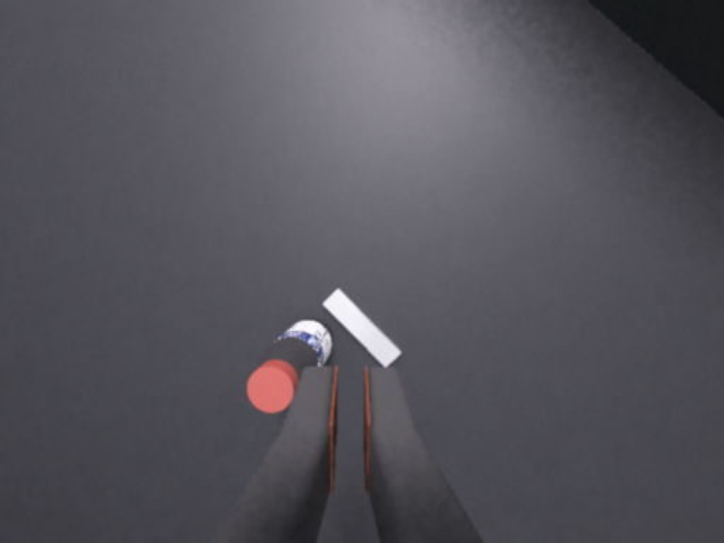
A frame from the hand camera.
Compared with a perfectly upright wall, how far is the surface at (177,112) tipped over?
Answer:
90°
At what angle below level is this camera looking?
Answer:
84°
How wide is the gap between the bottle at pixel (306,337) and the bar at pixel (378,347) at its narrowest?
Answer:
0.5 inches
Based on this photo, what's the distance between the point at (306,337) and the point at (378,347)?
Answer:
3.2 inches
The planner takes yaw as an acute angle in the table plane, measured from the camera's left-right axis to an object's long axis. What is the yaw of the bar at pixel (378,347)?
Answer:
45°
